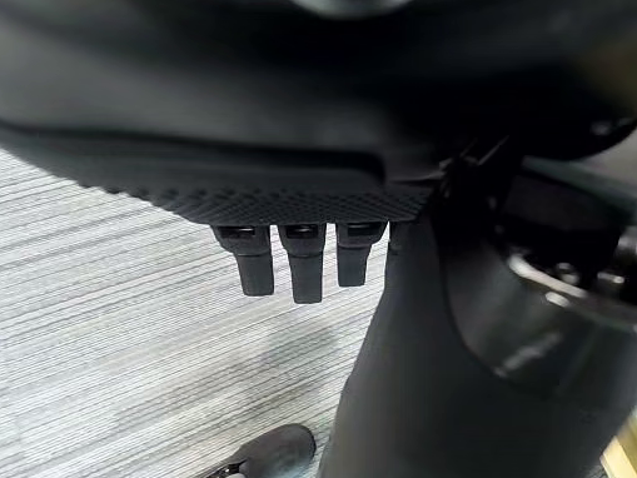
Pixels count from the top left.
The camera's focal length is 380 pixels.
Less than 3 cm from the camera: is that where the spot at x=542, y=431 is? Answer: no
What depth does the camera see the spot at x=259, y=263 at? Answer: 15.1 cm
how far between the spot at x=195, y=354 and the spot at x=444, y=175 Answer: 50.9 cm
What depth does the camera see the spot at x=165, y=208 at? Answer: 8.3 cm
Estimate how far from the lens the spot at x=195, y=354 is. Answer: 51.0 cm
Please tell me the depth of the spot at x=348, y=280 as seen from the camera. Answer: 18.9 cm
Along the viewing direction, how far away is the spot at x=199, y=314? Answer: 52.6 cm
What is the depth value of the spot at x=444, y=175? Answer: 6.7 cm
